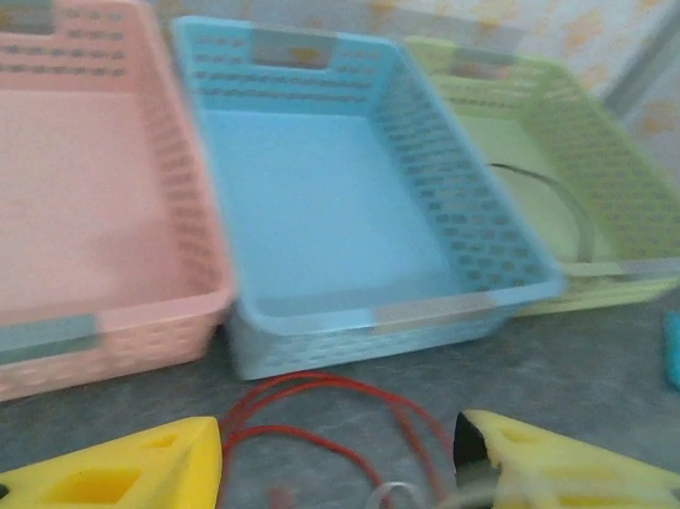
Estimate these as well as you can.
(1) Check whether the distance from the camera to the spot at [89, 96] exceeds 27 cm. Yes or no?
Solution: yes
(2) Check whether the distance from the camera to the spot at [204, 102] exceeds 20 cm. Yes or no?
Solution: yes
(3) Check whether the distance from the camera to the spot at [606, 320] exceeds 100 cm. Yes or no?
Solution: no
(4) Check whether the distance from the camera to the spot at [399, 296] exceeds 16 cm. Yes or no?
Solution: yes
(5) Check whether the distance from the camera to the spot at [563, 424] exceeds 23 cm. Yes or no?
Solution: yes
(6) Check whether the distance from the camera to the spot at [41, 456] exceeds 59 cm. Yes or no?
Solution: no
